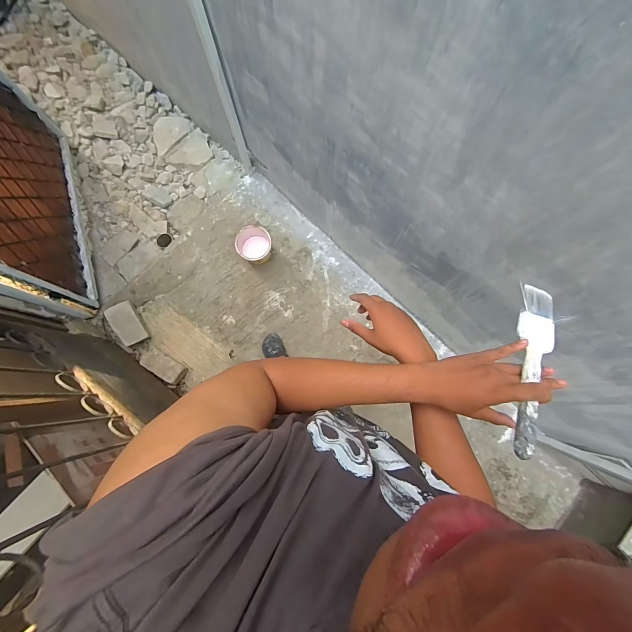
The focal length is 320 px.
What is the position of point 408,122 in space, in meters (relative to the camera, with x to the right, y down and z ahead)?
(0.217, -0.453, 0.752)

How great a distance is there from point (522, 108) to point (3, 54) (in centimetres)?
274.8

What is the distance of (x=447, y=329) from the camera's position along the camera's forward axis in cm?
141.1

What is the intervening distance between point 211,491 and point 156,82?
2.21m

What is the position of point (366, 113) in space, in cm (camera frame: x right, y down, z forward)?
(13.1, -52.5, 83.3)

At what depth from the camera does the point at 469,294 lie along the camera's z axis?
112.3 centimetres

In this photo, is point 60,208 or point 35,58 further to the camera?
point 35,58

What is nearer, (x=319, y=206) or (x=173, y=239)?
(x=319, y=206)

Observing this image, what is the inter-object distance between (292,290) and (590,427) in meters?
1.30

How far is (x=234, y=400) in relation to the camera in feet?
1.06

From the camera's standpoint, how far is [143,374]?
1.37 meters

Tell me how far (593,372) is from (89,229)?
2192 mm

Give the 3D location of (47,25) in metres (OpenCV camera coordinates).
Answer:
(-1.565, -1.694, 1.876)

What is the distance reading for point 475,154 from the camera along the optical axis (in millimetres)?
689

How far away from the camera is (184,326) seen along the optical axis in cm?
154.1

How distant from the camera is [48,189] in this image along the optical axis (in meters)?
1.44

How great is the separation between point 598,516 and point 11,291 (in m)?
2.42

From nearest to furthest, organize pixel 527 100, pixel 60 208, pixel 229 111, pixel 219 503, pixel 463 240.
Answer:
pixel 219 503 < pixel 527 100 < pixel 463 240 < pixel 229 111 < pixel 60 208

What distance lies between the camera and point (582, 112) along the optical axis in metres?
0.50

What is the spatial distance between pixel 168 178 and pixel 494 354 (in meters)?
1.83

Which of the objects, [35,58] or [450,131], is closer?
[450,131]

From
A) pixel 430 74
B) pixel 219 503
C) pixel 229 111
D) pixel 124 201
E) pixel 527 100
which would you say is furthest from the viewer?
pixel 124 201

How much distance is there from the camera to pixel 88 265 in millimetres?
1548
